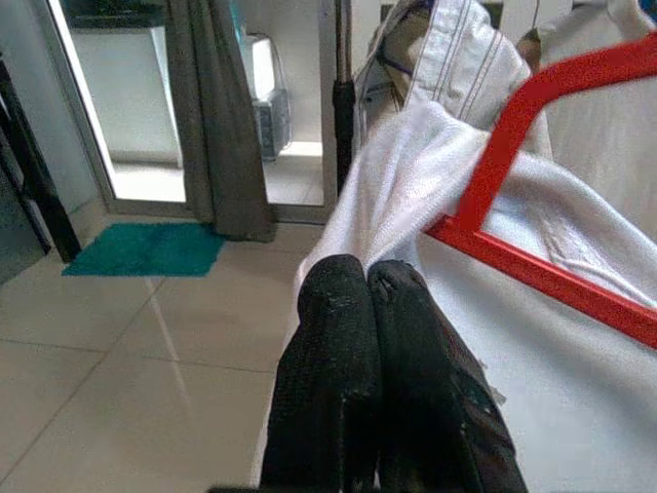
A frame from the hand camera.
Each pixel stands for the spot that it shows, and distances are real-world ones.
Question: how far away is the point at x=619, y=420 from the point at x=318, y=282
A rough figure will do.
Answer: approx. 9 cm

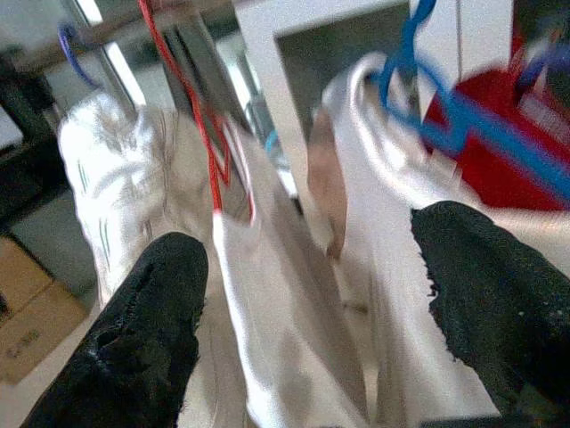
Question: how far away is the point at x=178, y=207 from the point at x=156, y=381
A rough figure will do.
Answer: approx. 27 cm

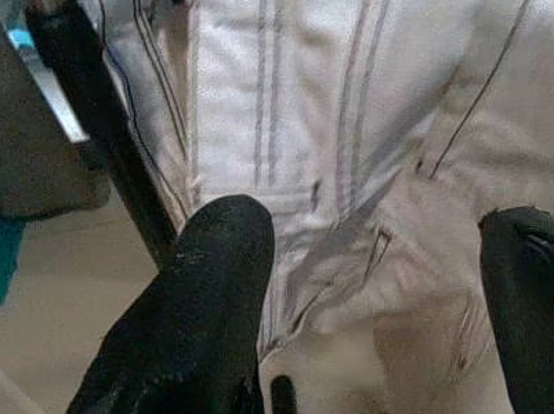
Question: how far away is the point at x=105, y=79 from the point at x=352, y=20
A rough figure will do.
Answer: approx. 18 cm

